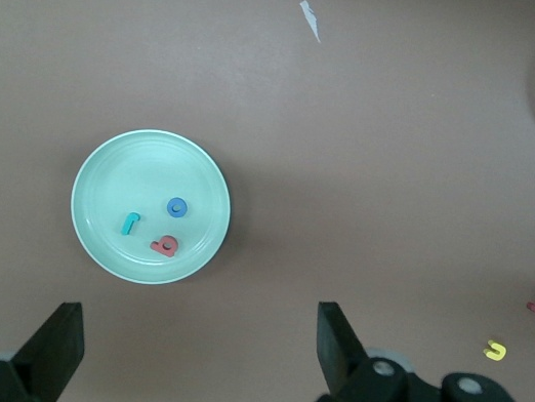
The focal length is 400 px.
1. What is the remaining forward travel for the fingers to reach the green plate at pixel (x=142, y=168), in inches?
About 13.6 inches
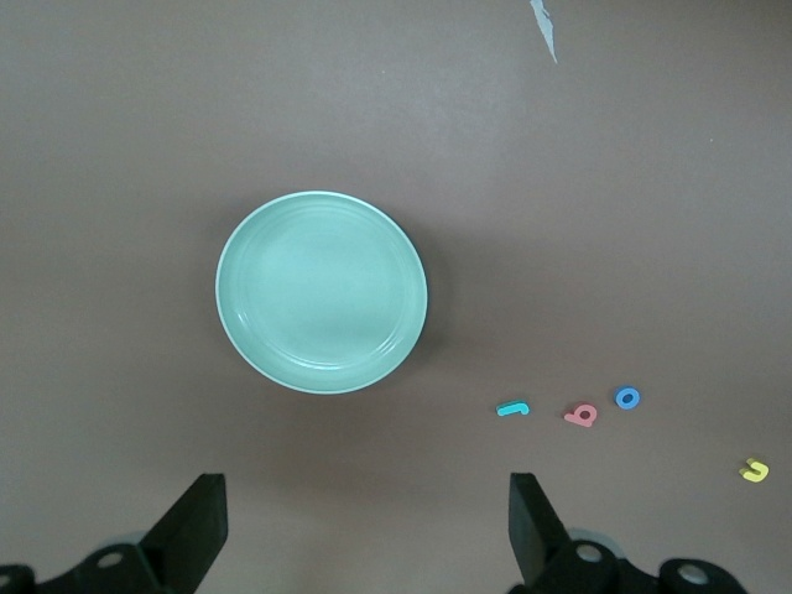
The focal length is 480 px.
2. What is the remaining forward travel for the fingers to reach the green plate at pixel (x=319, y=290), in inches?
About 12.2 inches
